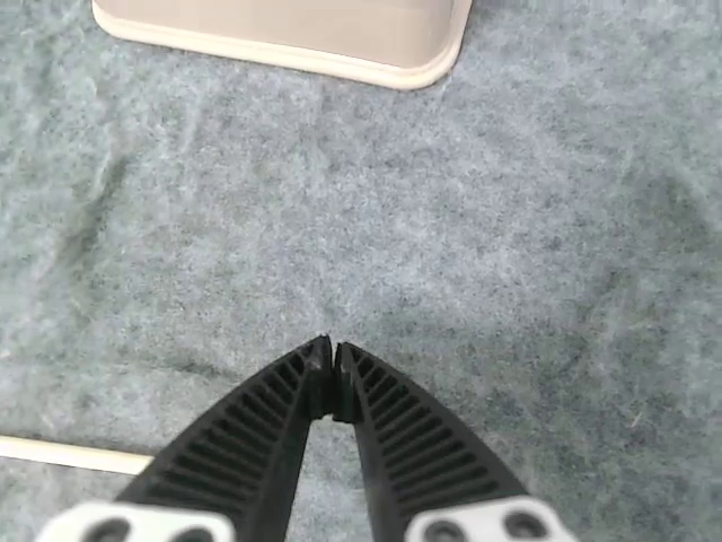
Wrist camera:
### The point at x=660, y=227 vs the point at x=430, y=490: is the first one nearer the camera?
No.

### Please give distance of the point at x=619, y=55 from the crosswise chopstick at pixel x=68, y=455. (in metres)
They're about 0.223 m apart.

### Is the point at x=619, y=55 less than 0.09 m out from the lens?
No.

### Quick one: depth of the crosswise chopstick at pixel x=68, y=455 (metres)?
About 0.154 m from the camera.

